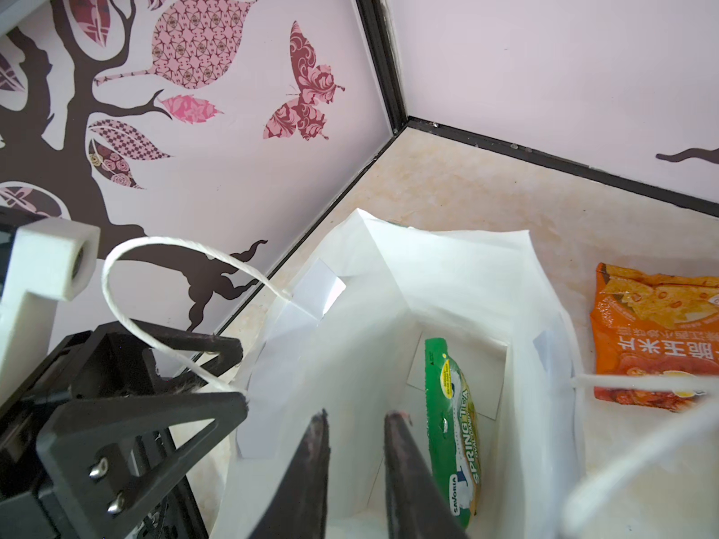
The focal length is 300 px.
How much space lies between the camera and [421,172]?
1.900 ft

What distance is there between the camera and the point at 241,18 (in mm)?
414

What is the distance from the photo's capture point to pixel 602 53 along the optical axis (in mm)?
376

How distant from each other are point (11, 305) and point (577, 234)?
54.6 centimetres

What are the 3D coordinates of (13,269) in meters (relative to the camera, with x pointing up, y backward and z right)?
(0.000, -0.123, -0.145)

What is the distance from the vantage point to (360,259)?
0.251 metres

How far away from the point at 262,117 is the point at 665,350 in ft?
1.986

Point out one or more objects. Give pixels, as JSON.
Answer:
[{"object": "paper bag", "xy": [449, 279]}, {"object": "cord handle", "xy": [107, 280]}]

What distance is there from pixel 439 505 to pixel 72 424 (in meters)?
0.152

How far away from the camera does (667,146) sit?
402 mm

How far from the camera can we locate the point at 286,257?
2.037 feet

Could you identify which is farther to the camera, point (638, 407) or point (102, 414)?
point (638, 407)

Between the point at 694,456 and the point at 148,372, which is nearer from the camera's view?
the point at 148,372

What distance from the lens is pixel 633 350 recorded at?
334 mm

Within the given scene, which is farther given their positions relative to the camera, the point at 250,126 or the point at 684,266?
the point at 250,126

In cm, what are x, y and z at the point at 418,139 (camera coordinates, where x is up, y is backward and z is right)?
(25.7, -62.4, 12.2)

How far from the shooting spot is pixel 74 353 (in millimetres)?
170

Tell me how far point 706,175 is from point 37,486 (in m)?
0.669
